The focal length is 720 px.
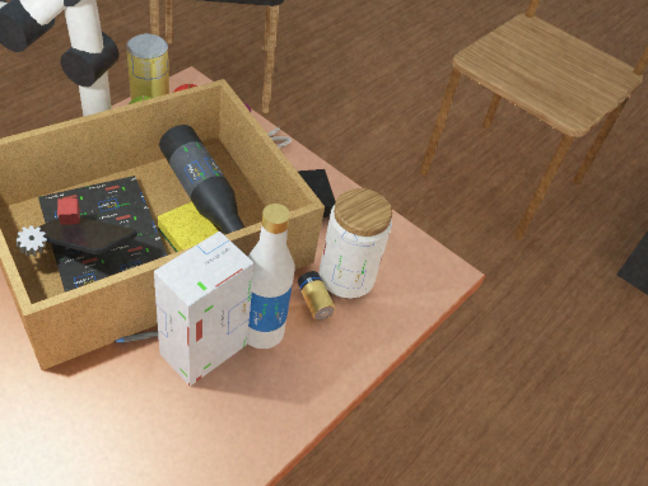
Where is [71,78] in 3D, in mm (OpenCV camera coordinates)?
(-360, -236, 1007)

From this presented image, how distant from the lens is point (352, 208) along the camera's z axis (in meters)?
0.929

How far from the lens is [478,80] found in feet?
6.889

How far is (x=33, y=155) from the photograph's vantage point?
39.44 inches

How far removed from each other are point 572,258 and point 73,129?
1732mm

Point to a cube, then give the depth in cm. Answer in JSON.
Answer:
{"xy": [69, 211], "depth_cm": 95.6}

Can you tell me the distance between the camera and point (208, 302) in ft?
2.598

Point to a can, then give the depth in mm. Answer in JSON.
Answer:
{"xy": [148, 66], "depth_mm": 1137}

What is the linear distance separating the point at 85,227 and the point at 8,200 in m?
0.161

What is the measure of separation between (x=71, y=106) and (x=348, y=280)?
181.6cm

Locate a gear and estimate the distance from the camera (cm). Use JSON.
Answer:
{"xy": [31, 241], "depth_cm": 91.5}

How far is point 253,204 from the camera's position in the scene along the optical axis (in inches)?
43.63

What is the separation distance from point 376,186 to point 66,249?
152.3 cm

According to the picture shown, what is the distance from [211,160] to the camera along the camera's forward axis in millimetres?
1047

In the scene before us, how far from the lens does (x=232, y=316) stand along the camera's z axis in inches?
33.84

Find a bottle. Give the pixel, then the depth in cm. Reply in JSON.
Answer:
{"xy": [201, 177], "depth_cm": 101.8}

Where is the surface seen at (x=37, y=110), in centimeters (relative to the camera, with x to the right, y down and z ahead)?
(-98.9, -46.0, 242.6)

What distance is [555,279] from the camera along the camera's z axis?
223.7 centimetres
